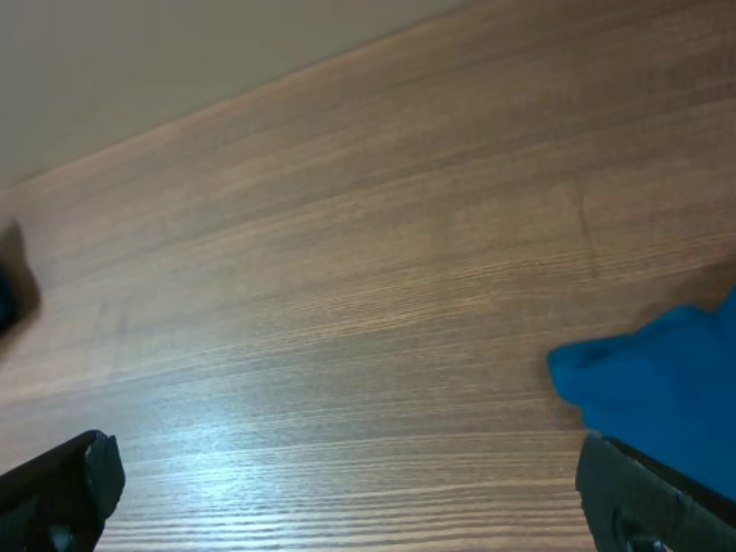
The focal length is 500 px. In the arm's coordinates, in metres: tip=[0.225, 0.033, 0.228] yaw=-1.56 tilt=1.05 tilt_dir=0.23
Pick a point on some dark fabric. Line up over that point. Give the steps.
Dark fabric: at (713, 388)
Going straight down, the gripper lands at: (503, 549)
Gap right in the picture ~ 0.126 m
Gap up in the picture ~ 0.072 m
Picture right, in the arm's axes = (cos(yaw), sin(yaw)) = (cos(-1.56), sin(-1.56)) = (0.011, -1.000)
Picture up, in the arm's axes = (-sin(yaw), cos(yaw)) = (1.000, 0.011)
Move = gap right * picture right + gap up * picture up = 0.126 * (0.011, -1.000) + 0.072 * (1.000, 0.011) = (0.073, -0.125) m
Target = tip + move = (0.225, 0.033) + (0.073, -0.125) = (0.298, -0.092) m
Distance to move = sqrt(0.073**2 + (-0.125)**2) = 0.145 m
Lined up to begin with (within 0.02 m)? 0.145 >= 0.02, so no
